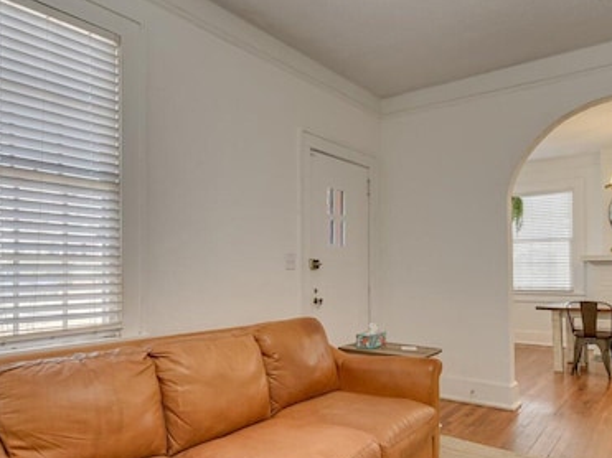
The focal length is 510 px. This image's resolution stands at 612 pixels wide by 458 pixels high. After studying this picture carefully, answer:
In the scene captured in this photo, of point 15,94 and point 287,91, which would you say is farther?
point 287,91

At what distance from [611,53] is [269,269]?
313 centimetres

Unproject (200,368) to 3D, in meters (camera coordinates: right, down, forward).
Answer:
(-0.49, 0.65, 2.39)

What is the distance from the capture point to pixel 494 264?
14.6ft

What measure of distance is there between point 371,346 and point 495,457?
1.04m

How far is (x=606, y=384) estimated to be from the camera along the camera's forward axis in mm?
5183

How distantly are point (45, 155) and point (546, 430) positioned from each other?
12.5 feet

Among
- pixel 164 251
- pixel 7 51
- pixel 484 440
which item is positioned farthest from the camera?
pixel 484 440

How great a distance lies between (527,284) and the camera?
796 centimetres

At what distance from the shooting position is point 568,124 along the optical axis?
6.01 m

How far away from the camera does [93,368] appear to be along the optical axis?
2043 millimetres

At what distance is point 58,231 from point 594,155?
24.5 ft

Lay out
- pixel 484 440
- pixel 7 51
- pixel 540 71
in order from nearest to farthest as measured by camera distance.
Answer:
1. pixel 7 51
2. pixel 484 440
3. pixel 540 71

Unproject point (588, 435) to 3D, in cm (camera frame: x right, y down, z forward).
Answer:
(205, 150, 368)

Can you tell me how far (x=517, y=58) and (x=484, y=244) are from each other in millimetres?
1599

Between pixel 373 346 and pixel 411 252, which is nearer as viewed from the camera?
pixel 373 346

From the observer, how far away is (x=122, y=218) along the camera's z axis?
8.89 feet

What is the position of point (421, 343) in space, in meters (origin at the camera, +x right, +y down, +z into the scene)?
(1.10, 1.09, 4.85)

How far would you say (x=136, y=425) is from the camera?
2.04 metres

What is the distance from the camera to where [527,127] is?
14.2 feet

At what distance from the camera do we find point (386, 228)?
16.7 ft

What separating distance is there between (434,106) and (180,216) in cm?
290

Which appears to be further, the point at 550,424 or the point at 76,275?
the point at 550,424
